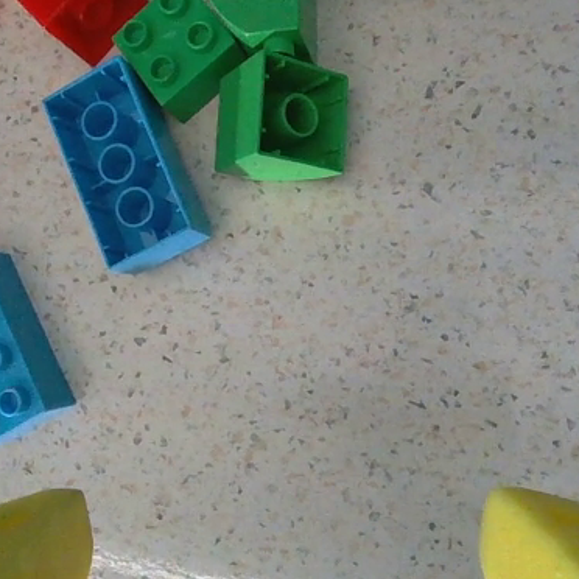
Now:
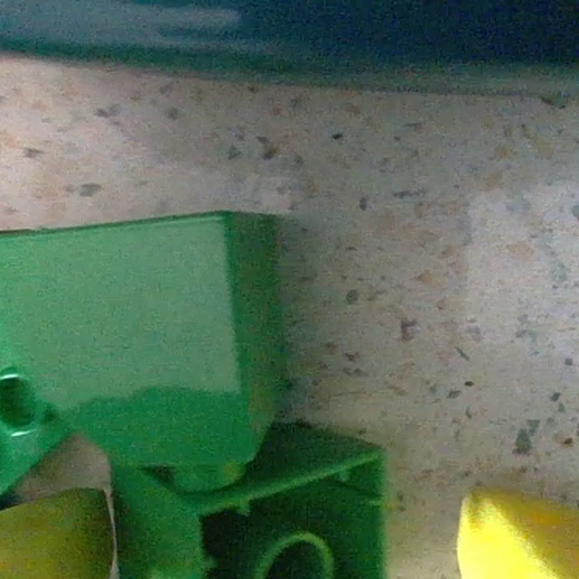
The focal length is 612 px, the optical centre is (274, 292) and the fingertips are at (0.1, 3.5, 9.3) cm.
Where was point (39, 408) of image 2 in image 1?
[209, 37]
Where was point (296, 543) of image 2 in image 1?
[299, 98]
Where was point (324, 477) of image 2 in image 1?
[317, 70]
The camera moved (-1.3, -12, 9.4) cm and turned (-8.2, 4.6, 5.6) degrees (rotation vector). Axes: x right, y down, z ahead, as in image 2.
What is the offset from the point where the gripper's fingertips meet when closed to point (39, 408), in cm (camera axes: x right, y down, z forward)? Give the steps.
Same point in image 1: (209, 37)
Lens distortion: small
Corrected for the turn = (209, 37) rotated by (8.2, -4.6, -5.6) degrees = (121, -67)
Shift in y = -67 − 408 = -475 px
Pixels from centre = -67 − 292 = -359 px
Depth = (focal length × move down − pixels from centre × move ahead) / shift = (612 × (-12) − (-359) × 9.4) / (-475) = (-7344 − (-3374.6)) / (-475) = -3969.4 / (-475) = 8.4 cm
Right of the camera = (x − centre x) × depth / focal length = (39 − 274) × 8.4 / 612 = -3.2 cm
Down from the camera = (y − centre y) × depth / focal length = (408 − 292) × 8.4 / 612 = 1.6 cm
From the fingertips = (right, down, depth) − fingertips = (-3.2, 1.6, 8.4) − (0.1, 3.5, 9.3) = (-3.3, -1.9, -0.9) cm
If I closed now, would that point be between the fingertips? no
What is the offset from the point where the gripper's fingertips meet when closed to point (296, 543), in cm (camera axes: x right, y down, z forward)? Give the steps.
Same point in image 1: (299, 98)
Lens distortion: small
Corrected for the turn = (299, 98) rotated by (8.2, -4.6, -5.6) degrees = (225, -3)
Shift in y = -3 − 543 = -546 px
Pixels from centre = -3 − 292 = -295 px
Depth = (focal length × move down − pixels from centre × move ahead) / shift = (612 × (-12) − (-295) × 9.4) / (-546) = (-7344 − (-2773)) / (-546) = -4571 / (-546) = 8.4 cm
Right of the camera = (x − centre x) × depth / focal length = (296 − 274) × 8.4 / 612 = 0.3 cm
Down from the camera = (y − centre y) × depth / focal length = (543 − 292) × 8.4 / 612 = 3.4 cm
From the fingertips = (right, down, depth) − fingertips = (0.3, 3.4, 8.4) − (0.1, 3.5, 9.3) = (0.2, -0.1, -0.9) cm
If I closed now, would that point be between the fingertips? yes
